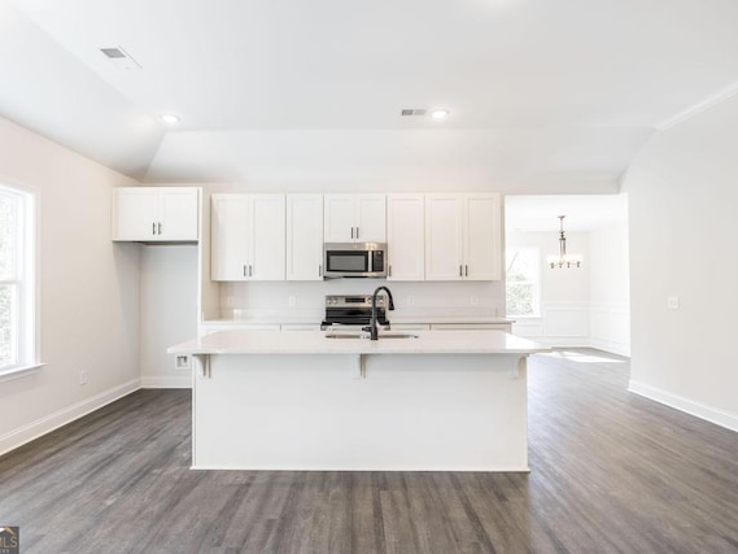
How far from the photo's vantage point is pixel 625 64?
2987 millimetres

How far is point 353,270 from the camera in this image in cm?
457

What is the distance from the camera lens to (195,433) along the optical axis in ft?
8.78

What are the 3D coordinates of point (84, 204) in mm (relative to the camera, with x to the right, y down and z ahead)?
(-2884, -735, 3833)

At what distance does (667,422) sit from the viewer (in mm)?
3738

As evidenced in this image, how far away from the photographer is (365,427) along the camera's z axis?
2.71m

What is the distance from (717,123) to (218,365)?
4.76 m

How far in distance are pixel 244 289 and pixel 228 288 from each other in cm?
20

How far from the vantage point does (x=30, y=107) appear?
294 centimetres

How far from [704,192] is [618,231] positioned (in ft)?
12.7

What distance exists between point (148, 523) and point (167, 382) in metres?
3.04

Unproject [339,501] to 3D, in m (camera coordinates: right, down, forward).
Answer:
(-0.18, 1.32, 2.29)

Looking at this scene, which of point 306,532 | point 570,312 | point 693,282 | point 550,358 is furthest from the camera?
point 570,312

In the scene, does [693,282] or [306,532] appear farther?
[693,282]

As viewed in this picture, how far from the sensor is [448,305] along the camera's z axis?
16.7 feet

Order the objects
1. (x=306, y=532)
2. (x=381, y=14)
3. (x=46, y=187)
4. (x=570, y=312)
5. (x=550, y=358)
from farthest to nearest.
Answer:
(x=570, y=312) → (x=550, y=358) → (x=46, y=187) → (x=381, y=14) → (x=306, y=532)

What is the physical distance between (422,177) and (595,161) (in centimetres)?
207

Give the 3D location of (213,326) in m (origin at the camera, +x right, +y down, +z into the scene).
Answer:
(-1.76, 0.56, 4.33)

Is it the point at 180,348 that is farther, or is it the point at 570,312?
the point at 570,312

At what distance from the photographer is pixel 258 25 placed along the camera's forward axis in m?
2.43

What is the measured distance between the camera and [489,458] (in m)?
2.72

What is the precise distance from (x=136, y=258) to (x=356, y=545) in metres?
4.29

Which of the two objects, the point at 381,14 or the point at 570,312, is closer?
the point at 381,14
